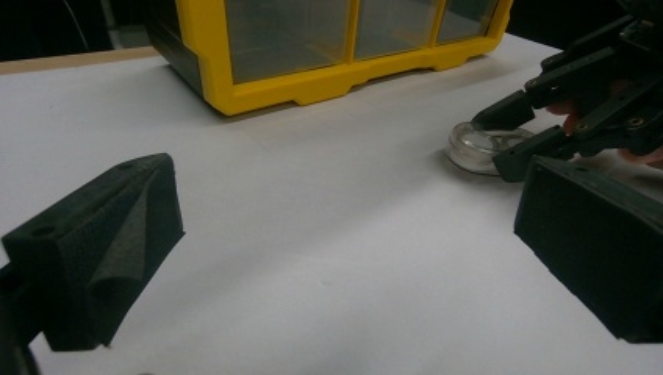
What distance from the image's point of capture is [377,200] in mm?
208

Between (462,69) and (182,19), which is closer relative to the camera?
(182,19)

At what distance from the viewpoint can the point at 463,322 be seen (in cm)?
14.8

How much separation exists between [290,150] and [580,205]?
0.194 metres

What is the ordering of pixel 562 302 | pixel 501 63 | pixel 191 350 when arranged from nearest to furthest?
pixel 191 350
pixel 562 302
pixel 501 63

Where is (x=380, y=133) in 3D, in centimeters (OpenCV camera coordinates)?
(4.1, -4.3, 27.3)

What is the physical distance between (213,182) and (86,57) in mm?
264

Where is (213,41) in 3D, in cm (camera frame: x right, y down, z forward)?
(-7.7, -9.6, 22.3)

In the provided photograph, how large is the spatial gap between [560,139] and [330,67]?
189mm

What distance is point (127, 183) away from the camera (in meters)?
0.070

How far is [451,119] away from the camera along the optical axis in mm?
303

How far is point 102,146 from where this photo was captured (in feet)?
0.747

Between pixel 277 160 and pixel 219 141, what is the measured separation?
0.048 metres

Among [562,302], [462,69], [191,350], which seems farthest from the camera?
[462,69]

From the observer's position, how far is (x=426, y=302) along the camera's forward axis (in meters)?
0.155

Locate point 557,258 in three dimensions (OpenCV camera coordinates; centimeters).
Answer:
(5.2, 1.6, 7.6)

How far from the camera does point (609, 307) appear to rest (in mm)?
66

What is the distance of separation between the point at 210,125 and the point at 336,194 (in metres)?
0.121

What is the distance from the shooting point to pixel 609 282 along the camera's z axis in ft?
0.215

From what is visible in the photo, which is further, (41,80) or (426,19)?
(426,19)

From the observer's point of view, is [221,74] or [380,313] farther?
[221,74]

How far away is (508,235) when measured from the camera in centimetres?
19.4

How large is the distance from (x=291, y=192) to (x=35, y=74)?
28.5 cm
